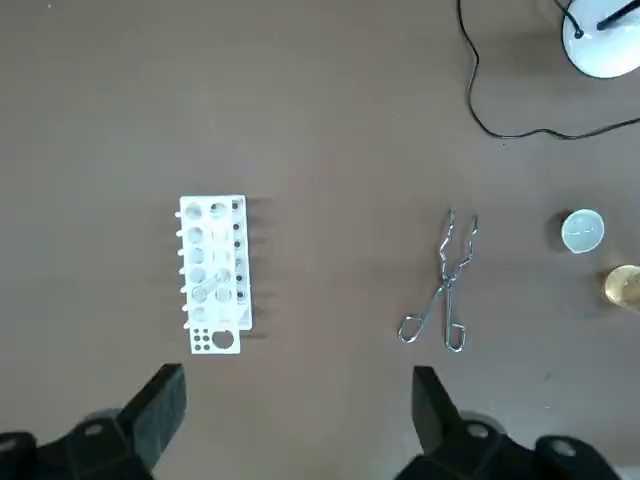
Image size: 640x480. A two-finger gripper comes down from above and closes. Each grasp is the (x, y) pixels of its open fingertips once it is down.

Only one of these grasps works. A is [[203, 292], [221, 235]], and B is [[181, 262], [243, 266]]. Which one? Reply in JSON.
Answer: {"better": "B", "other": "too_narrow"}

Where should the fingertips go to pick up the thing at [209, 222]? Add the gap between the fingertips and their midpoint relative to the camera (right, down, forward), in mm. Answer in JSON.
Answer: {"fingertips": [[183, 280], [243, 276]], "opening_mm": 89, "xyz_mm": [-158, 48, 564]}

